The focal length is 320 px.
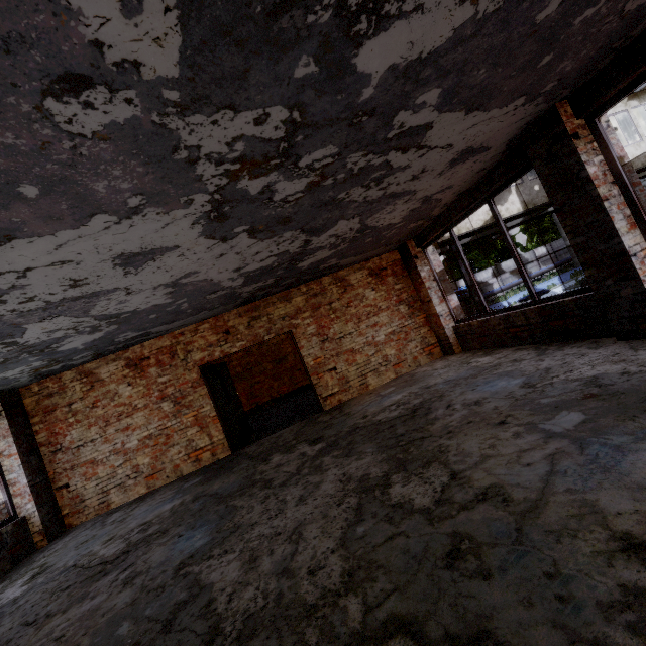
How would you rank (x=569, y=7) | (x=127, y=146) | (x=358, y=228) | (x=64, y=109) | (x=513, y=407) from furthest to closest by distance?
(x=358, y=228), (x=513, y=407), (x=569, y=7), (x=127, y=146), (x=64, y=109)

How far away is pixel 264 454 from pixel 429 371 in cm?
407

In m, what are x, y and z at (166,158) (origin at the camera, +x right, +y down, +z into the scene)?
(-1.15, -1.21, 2.37)

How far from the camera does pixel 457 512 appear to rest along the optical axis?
2361mm

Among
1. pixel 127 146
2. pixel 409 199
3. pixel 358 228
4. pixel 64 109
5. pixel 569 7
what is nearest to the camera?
pixel 64 109

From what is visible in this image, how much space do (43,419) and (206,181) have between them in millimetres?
7429

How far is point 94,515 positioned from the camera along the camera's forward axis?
6.97 m

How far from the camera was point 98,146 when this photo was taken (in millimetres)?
2047

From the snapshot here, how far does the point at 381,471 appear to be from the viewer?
350 centimetres

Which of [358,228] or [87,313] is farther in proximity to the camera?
[358,228]

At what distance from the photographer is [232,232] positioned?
396 cm

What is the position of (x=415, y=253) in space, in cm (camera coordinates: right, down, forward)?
(242, -181, 847)

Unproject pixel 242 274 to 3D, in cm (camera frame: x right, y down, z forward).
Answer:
(-141, -86, 566)

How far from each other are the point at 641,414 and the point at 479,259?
4154cm

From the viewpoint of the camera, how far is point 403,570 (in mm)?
2031

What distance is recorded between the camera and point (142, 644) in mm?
2350

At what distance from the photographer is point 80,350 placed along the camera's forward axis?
6188 mm

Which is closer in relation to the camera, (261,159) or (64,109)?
(64,109)

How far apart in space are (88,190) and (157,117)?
83 centimetres

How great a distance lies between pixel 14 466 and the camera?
635 cm

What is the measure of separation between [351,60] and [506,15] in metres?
1.25

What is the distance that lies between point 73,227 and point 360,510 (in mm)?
3479

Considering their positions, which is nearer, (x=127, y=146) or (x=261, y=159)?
(x=127, y=146)
